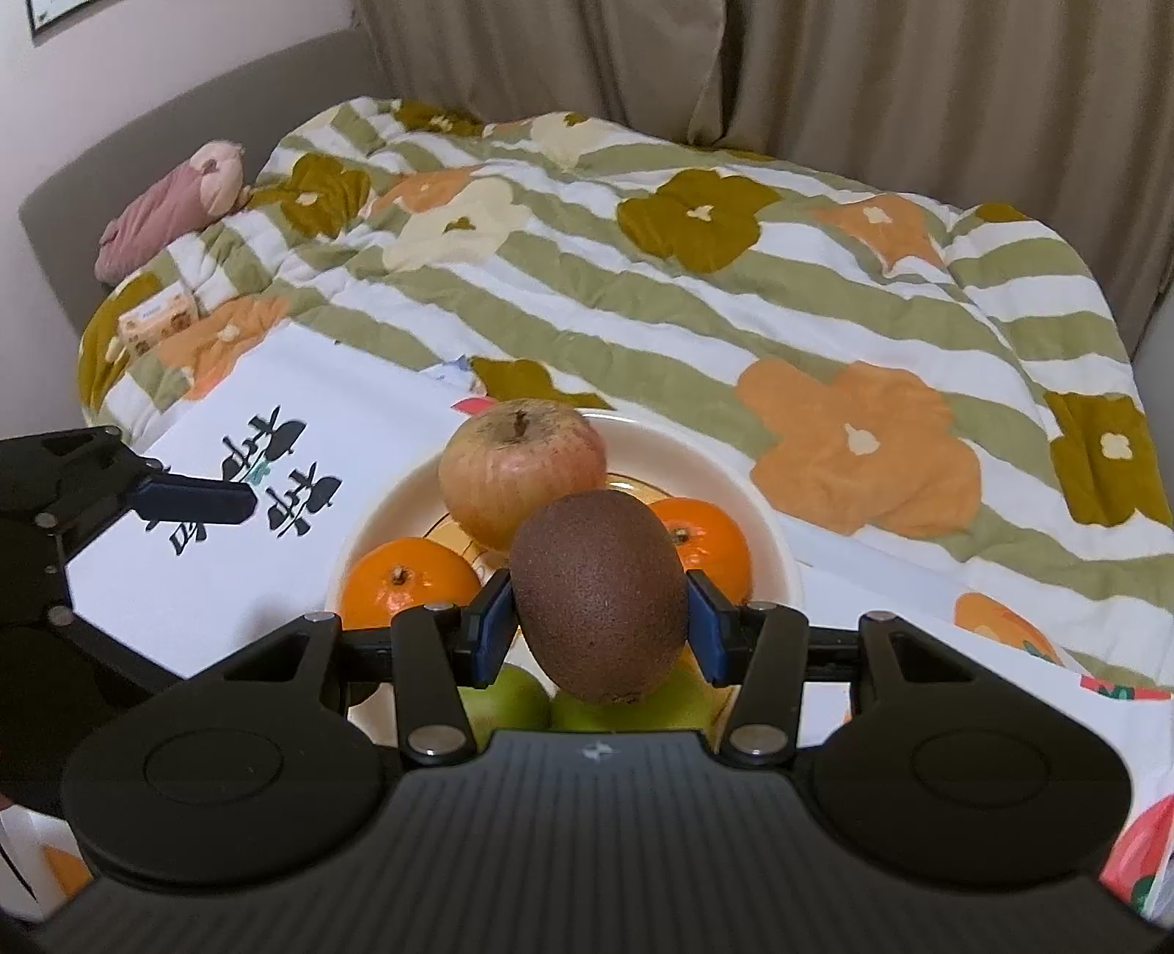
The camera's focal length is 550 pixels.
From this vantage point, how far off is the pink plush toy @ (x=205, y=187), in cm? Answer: The pink plush toy @ (x=205, y=187) sits about 79.2 centimeters away.
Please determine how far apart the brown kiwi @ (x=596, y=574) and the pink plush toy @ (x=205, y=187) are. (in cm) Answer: Straight line: 116.5 centimeters.
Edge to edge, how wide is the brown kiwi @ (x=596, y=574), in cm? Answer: Approximately 4.1 centimeters.
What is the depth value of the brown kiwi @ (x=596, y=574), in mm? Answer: It's 123 millimeters away.
